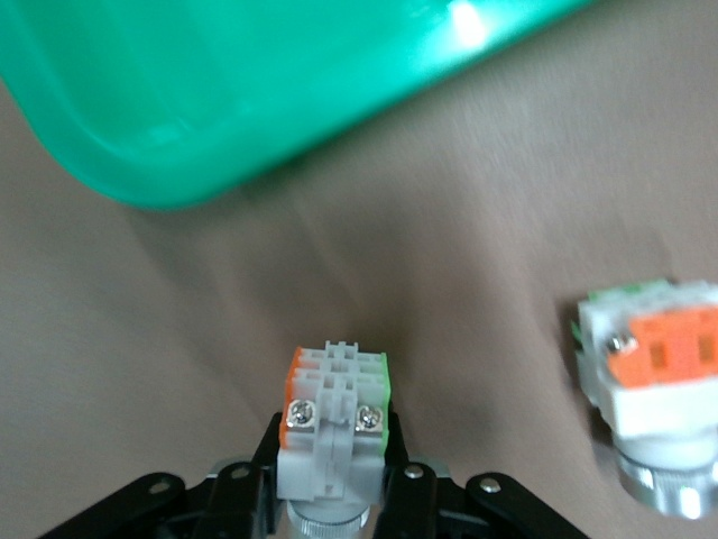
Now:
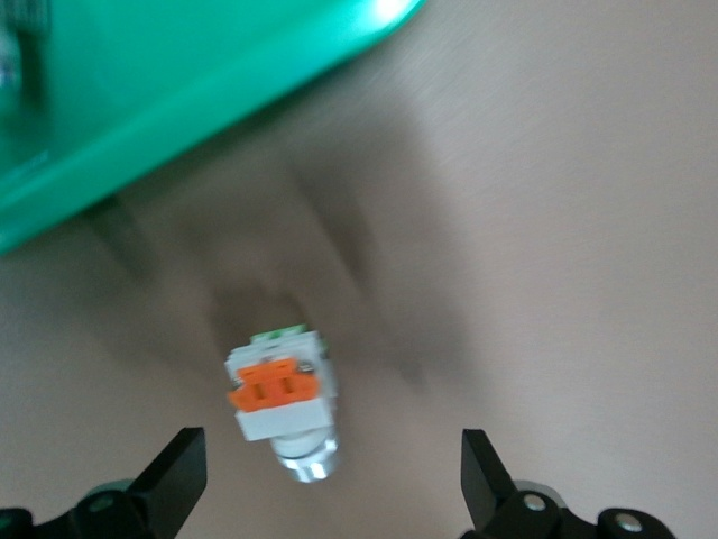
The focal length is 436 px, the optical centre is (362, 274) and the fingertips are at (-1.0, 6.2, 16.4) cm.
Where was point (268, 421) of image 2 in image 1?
[658, 406]
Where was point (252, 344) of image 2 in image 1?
[601, 298]
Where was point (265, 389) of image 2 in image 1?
[671, 353]
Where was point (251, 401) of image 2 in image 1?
[644, 370]
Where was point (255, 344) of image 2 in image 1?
[606, 298]
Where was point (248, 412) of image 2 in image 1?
[630, 389]
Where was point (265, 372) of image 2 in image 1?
[675, 325]
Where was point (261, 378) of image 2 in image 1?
[668, 335]
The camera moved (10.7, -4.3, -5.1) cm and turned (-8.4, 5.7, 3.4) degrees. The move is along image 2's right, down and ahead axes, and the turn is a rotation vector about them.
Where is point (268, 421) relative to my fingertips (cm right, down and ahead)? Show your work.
Match in image 1: (658, 406)
Lens distortion: small
Without the rotation = (658, 406) rotated by (8.4, -5.7, -3.4) degrees = (596, 318)
Disparity in x = 596 - 268 = 328 px
Pixels from centre = 596 - 362 = 234 px
Depth = (focal length * move right - pixels from centre * move ahead) / disparity = (436 * 10.7 - 234 * (-5.1)) / 328 = (4665.2 - (-1193.4)) / 328 = 5858.6 / 328 = 17.9 cm
Right of the camera = (x - centre x) * depth / focal length = (268 - 362) * 17.9 / 436 = -3.9 cm
Down from the camera = (y - centre y) * depth / focal length = (421 - 274) * 17.9 / 436 = 6.0 cm
Offset = (right, down, depth) - fingertips = (-3.9, 6.0, 17.9) - (-1.0, 6.2, 16.4) = (-2.9, -0.2, 1.5) cm
Between the fingers? maybe
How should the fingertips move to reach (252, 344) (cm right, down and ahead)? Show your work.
Match in image 1: (601, 298)
Lens distortion: small
Without the rotation = (601, 298) rotated by (8.4, -5.7, -3.4) degrees = (547, 222)
Disparity in x = 547 - 252 = 295 px
Pixels from centre = 547 - 362 = 185 px
Depth = (focal length * move right - pixels from centre * move ahead) / disparity = (436 * 10.7 - 185 * (-5.1)) / 295 = (4665.2 - (-943.5)) / 295 = 5608.7 / 295 = 19.0 cm
Right of the camera = (x - centre x) * depth / focal length = (252 - 362) * 19.0 / 436 = -4.8 cm
Down from the camera = (y - centre y) * depth / focal length = (344 - 274) * 19.0 / 436 = 3.1 cm
Offset = (right, down, depth) - fingertips = (-4.8, 3.1, 19.0) - (-1.0, 6.2, 16.4) = (-3.8, -3.1, 2.6) cm
Between the fingers? no
